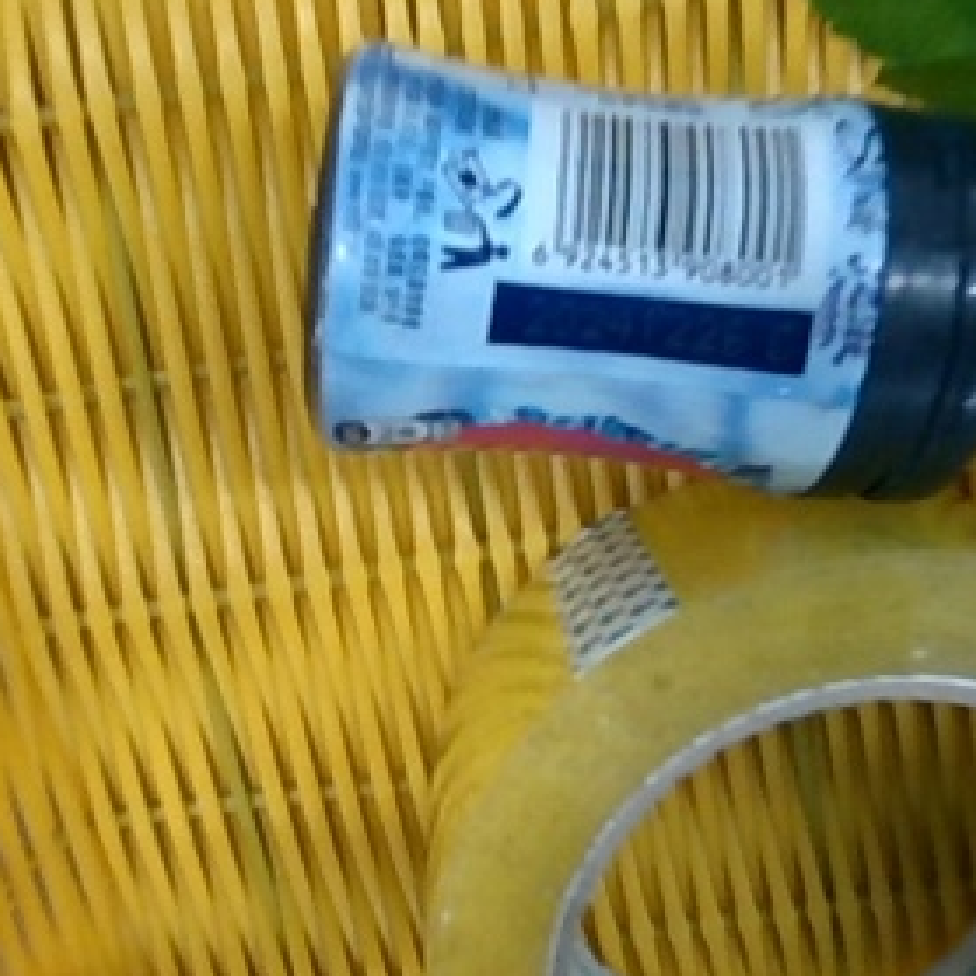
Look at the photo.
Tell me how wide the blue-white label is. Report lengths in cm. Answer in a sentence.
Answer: To grasp the blue-white label, the gripper must open about 3.9 centimetres.
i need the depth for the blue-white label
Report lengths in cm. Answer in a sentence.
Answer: The blue-white label is at a depth of 14.8 centimetres.
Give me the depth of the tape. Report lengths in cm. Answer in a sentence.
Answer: The tape sits 21.5 centimetres from the camera.
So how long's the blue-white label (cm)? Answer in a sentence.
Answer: Judging from the image, the blue-white label is about 6.1 centimetres long.
